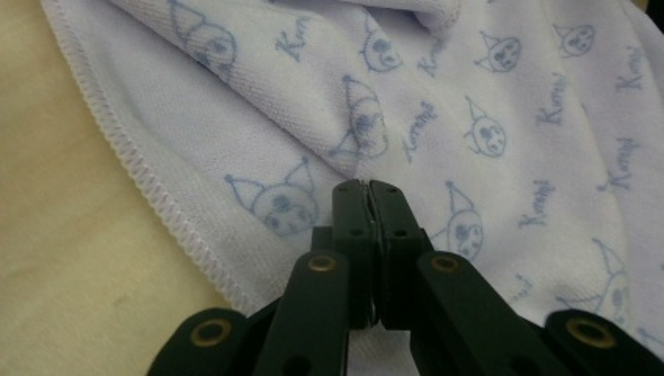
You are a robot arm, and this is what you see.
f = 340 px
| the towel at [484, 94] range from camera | 183mm |
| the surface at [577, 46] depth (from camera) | 223mm |
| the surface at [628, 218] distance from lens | 189mm |
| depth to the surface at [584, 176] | 180mm |
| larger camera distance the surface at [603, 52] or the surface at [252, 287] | The surface at [603, 52] |
